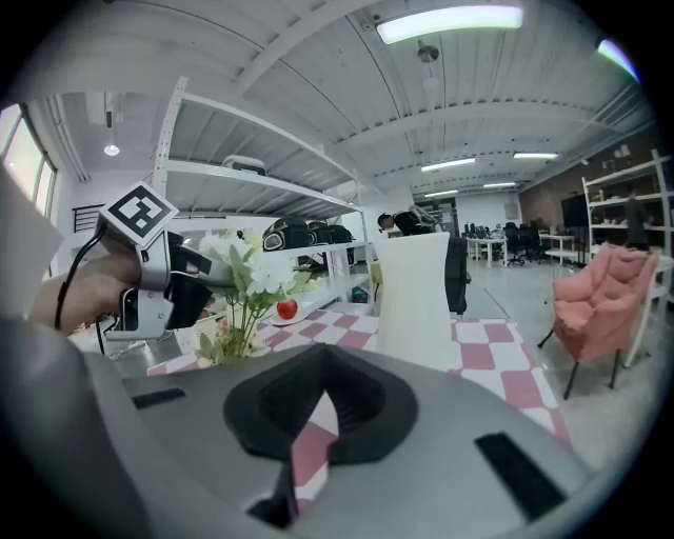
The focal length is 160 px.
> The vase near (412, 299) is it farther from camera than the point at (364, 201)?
Nope
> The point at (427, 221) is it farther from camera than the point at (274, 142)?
Yep
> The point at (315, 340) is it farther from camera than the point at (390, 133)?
Nope
